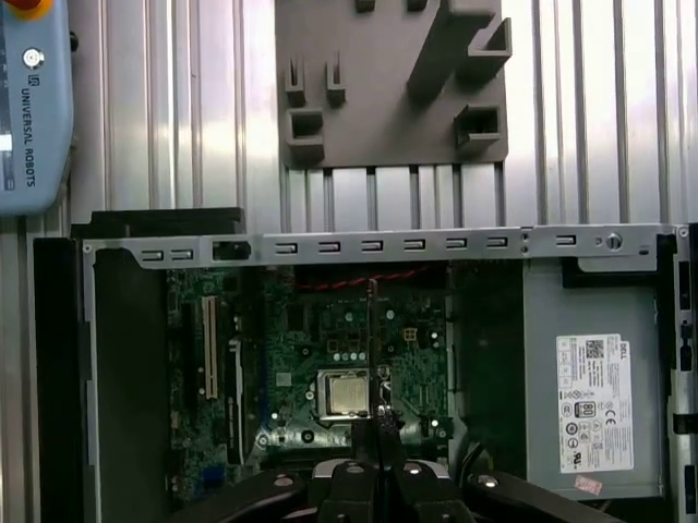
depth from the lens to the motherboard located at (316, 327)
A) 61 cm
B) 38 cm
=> B
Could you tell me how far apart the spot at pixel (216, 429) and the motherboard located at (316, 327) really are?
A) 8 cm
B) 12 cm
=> B
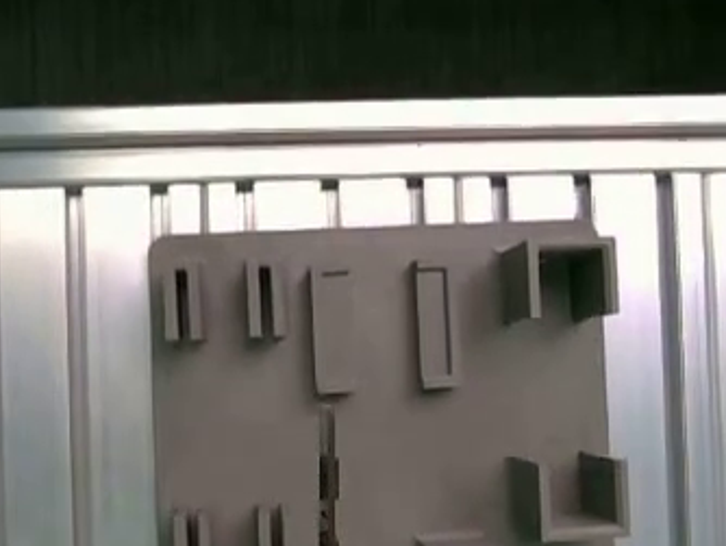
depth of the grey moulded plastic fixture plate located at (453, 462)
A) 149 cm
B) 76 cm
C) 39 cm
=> C
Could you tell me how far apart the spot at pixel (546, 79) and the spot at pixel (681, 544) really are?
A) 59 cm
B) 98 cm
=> B
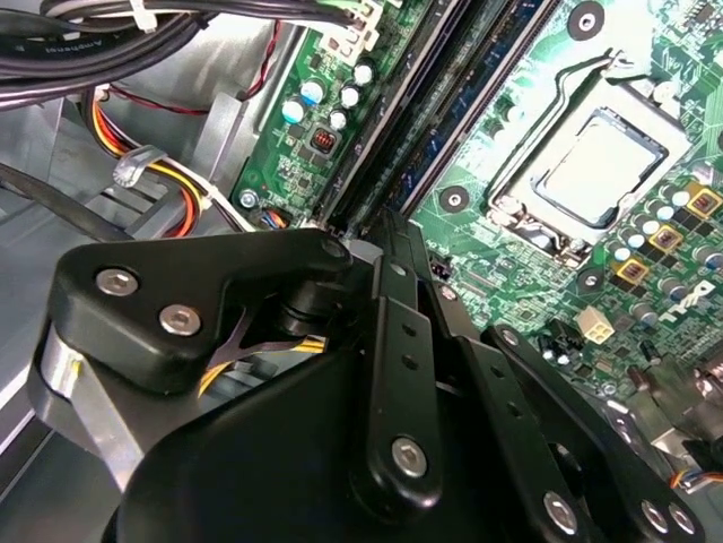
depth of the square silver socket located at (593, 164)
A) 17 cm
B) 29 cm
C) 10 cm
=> A
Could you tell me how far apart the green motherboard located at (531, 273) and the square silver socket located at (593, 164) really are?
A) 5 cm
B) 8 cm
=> A
